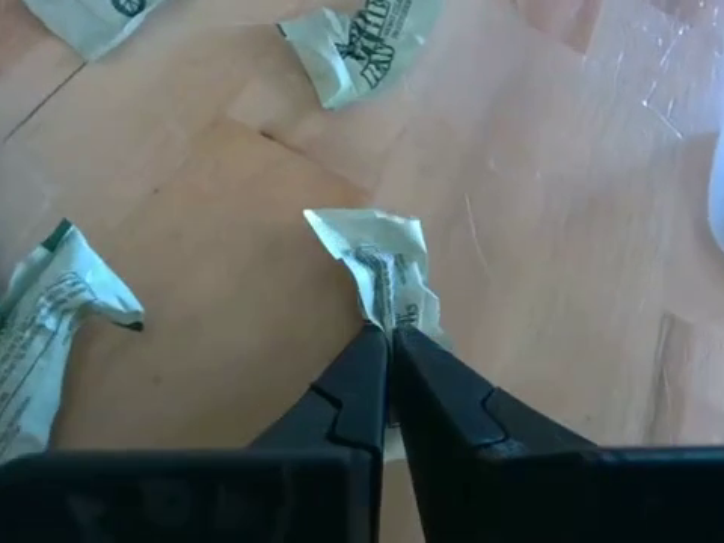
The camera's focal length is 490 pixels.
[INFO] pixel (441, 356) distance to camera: 9.0 centimeters
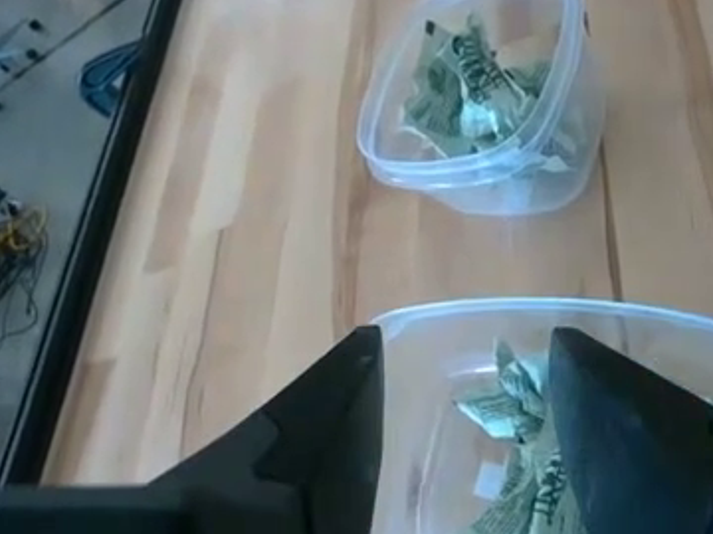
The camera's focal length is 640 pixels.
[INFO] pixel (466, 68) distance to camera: 24.4 centimeters
